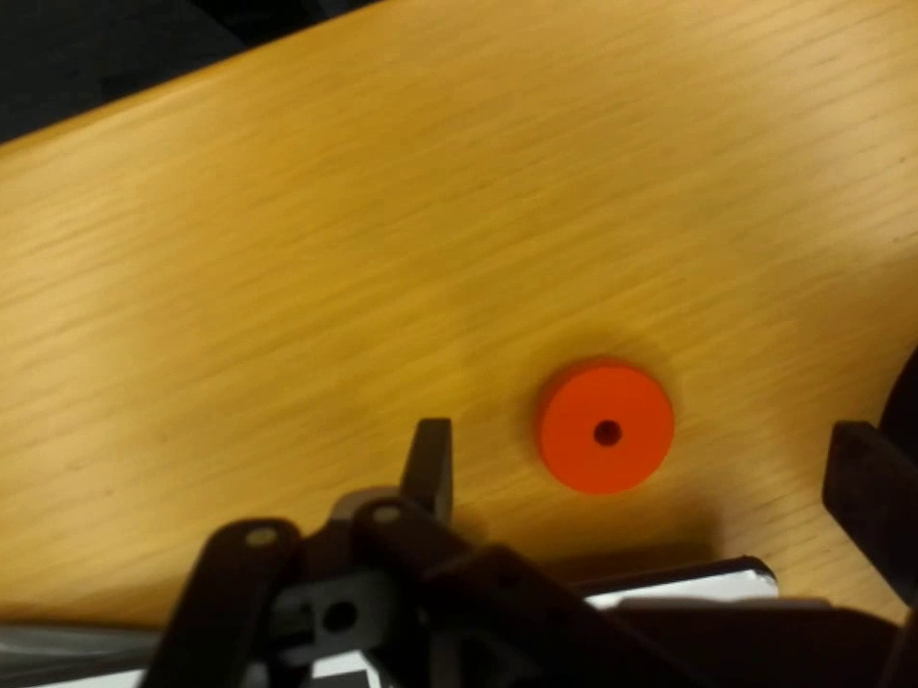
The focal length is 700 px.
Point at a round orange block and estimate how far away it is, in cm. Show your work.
Location: (586, 428)
Edge pixels: (535, 426), (674, 426)
Apparent size = 674 - 535 = 139 px
Physical size ≈ 3.6 cm
Distance = focal length · physical size / apparent size = 700 · 3.6 / 139 = 18.1 cm
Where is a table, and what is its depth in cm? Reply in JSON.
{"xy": [277, 288], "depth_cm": 17.3}
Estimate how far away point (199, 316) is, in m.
0.173
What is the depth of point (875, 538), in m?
0.138
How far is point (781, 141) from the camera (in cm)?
17.9
